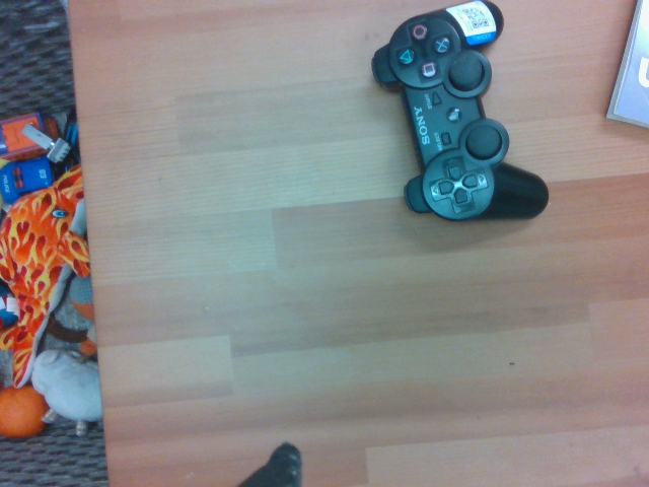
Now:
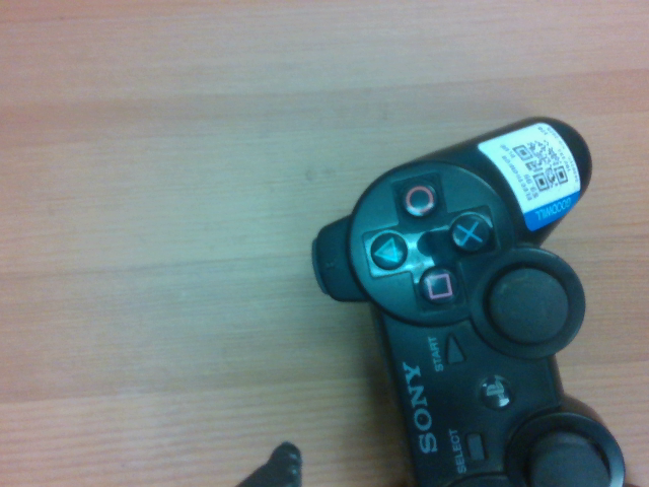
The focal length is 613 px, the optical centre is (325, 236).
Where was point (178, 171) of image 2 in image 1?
[302, 39]
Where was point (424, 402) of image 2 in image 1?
[423, 122]
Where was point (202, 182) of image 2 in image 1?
[314, 43]
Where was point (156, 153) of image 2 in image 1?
[291, 30]
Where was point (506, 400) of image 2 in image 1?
[459, 118]
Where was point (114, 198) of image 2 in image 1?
[272, 53]
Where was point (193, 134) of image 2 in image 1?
[308, 20]
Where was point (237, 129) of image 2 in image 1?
[330, 16]
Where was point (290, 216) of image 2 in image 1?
[358, 58]
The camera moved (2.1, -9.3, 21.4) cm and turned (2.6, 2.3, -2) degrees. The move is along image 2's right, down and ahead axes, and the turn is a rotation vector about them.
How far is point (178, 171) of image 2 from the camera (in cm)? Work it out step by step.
In image 1: (302, 39)
Lens distortion: small
Corrected for the turn = (302, 39) rotated by (-2.6, -2.3, 2) degrees = (284, 68)
Disparity in x = 284 - 178 = 106 px
Pixels from centre = 284 - 325 = -41 px
Depth = (focal length * move right - pixels from centre * move ahead) / disparity = (613 * 2.1 - (-41) * 21.4) / 106 = (1287.3 - (-877.4)) / 106 = 2164.7 / 106 = 20.4 cm
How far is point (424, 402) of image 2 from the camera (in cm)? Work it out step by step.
In image 1: (423, 122)
Lens distortion: small
Corrected for the turn = (423, 122) rotated by (-2.6, -2.3, 2) degrees = (401, 154)
Disparity in y = 154 - 402 = -248 px
Pixels from centre = 154 - 236 = -82 px
Depth = (focal length * move down - pixels from centre * move ahead) / disparity = (613 * (-9.3) - (-82) * 21.4) / (-248) = (-5700.9 - (-1754.8)) / (-248) = -3946.1 / (-248) = 15.9 cm
